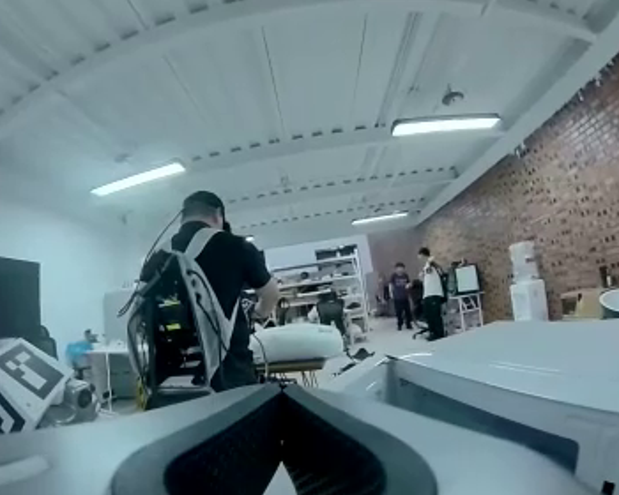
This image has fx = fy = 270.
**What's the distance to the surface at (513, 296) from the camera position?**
2.78 meters

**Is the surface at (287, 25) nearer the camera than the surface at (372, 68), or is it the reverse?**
the surface at (287, 25)

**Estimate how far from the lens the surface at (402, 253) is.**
4.42 meters

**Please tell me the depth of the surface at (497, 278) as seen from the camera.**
3.61 meters

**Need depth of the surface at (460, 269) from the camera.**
4.09 meters

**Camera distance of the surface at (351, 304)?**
4.43 meters

